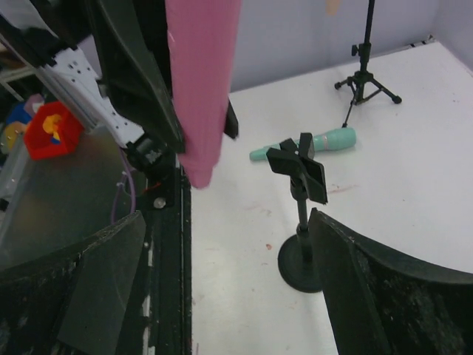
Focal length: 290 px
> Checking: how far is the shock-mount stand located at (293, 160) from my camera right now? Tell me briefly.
27.5 cm or so.
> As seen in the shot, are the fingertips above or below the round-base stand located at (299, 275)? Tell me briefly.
In the shot, the fingertips are above the round-base stand located at (299, 275).
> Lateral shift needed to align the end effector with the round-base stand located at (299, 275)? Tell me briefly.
Maybe 11.4 cm right.
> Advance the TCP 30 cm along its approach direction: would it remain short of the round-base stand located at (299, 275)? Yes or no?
no
